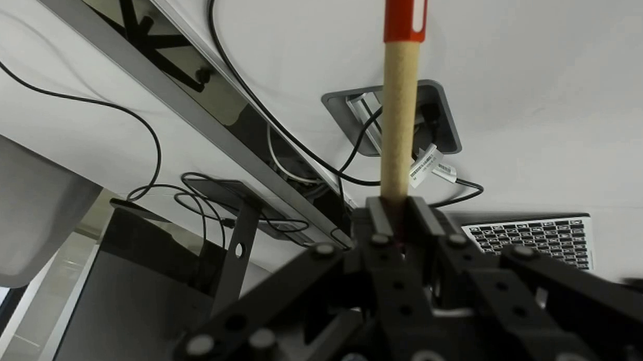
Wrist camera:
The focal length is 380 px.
(1) Please report how much more distance separates the camera from the point at [264, 290] than from the point at [543, 341]. [mm] Just the number.
Solution: 23
(2) Quick one: depth of the point at [362, 25]? [mm] Just the number.
Solution: 371
(3) depth of the point at [456, 79]
[mm] Just the number.
Solution: 402
(4) How far do you reckon the point at [496, 239] is from the point at [250, 191]? [mm] Just the number.
Solution: 507
(5) Give the depth of the point at [250, 191] relative to the camera. [mm] Just the number.
Solution: 842
